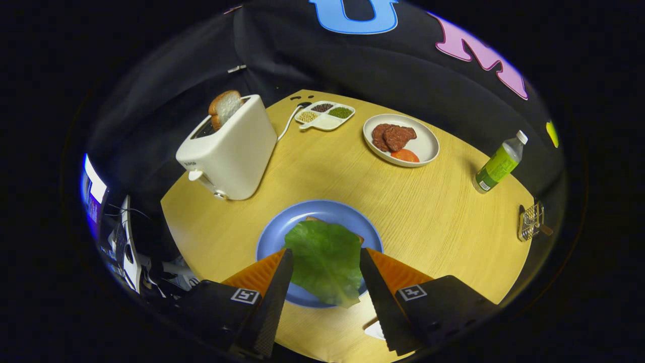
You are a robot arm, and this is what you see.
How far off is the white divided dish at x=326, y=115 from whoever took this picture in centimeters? 45.1 cm
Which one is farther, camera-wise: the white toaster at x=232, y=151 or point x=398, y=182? point x=398, y=182
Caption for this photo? Gripper preparing food on a wooden table
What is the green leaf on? A blue plate
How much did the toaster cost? Can't tell from the photo
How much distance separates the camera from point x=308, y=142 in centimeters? 40.5 cm
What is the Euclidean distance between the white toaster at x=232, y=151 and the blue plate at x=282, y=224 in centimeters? 16.7 cm
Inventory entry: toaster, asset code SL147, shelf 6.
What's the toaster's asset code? The toaster's asset code is SL147.
